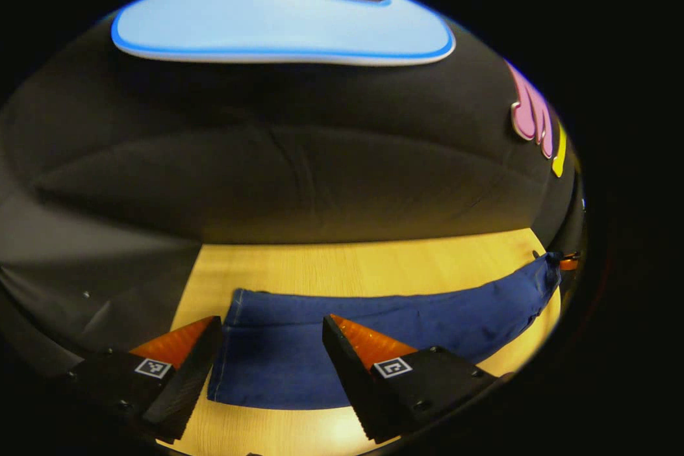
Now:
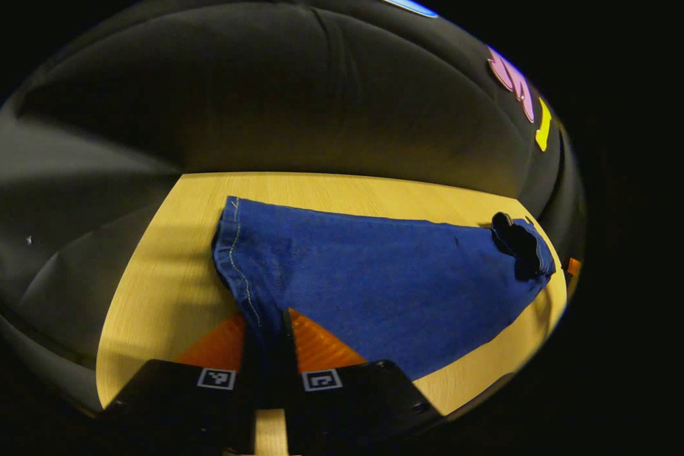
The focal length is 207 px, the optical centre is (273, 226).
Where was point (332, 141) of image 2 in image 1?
[320, 228]
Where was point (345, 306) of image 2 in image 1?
[302, 354]
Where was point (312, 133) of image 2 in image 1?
[302, 225]
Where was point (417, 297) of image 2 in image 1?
hidden
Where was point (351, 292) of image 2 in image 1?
[308, 347]
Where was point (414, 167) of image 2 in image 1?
[400, 233]
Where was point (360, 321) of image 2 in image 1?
[309, 363]
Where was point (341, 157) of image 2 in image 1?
[330, 235]
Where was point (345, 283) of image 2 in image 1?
[306, 341]
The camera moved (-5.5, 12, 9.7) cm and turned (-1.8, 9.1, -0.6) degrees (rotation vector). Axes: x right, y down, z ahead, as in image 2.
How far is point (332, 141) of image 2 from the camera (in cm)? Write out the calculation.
In image 1: (320, 228)
Lens distortion: too large to triangulate
Depth ~ 24.4 cm
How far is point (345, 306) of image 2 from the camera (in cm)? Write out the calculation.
In image 1: (302, 354)
Lens distortion: too large to triangulate
Depth ~ 14.1 cm
